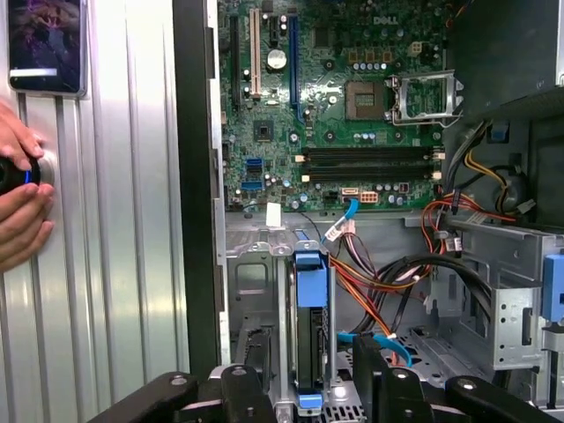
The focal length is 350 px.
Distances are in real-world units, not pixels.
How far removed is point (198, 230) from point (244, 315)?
0.209 metres

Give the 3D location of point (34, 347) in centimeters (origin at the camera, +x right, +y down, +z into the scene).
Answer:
(-28.5, 15.2, 39.8)

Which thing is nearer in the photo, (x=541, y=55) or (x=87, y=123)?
(x=541, y=55)

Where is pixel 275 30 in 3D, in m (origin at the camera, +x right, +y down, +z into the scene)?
(-0.007, -0.194, 0.362)

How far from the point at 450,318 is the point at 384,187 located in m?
0.161

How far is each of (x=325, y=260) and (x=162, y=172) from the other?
0.228 metres

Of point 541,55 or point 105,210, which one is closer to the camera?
point 541,55

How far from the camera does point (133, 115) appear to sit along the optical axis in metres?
0.384

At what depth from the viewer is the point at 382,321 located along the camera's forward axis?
1.108ft

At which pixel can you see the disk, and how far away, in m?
[311,325], 0.253 m

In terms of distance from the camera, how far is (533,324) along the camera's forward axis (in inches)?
9.92

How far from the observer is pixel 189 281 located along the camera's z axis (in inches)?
8.89

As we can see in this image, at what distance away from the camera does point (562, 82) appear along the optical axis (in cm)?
23.9

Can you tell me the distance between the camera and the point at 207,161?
219mm

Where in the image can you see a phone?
[48, 44]

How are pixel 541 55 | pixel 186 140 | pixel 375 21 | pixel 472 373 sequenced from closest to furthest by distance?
pixel 186 140
pixel 541 55
pixel 472 373
pixel 375 21

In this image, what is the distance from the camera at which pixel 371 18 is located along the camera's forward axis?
0.367 meters

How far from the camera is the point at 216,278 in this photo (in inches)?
9.09

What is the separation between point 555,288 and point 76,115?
470mm
